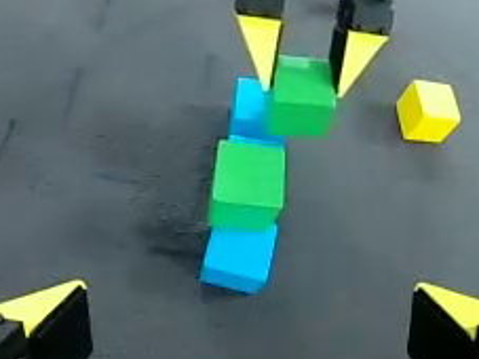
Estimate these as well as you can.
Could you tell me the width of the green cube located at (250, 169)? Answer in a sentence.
The real-world width of the green cube located at (250, 169) is close to 3.0 centimetres.

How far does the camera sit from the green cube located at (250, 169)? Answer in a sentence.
The camera is separated from the green cube located at (250, 169) by 19.4 centimetres.

